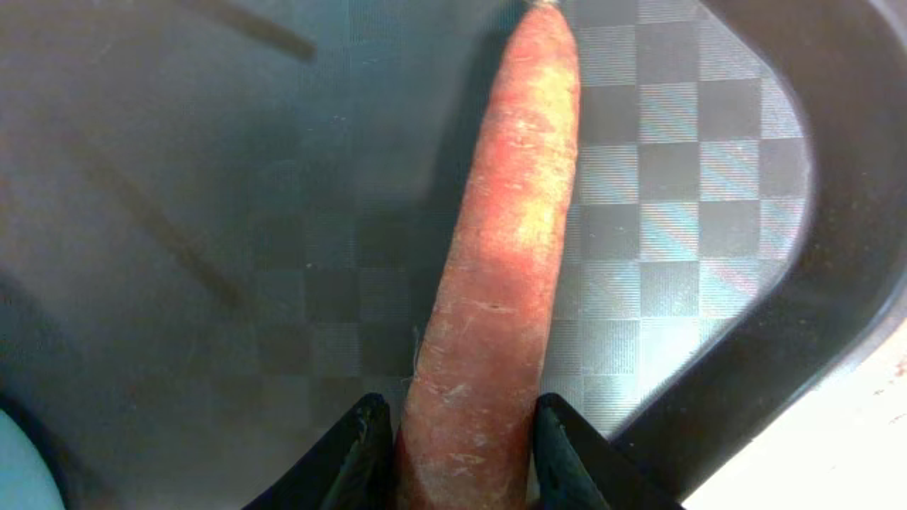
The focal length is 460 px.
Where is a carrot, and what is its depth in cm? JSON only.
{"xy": [474, 390], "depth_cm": 7.9}
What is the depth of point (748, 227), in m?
0.10
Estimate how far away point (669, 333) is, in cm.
9.8
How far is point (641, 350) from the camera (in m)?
0.10
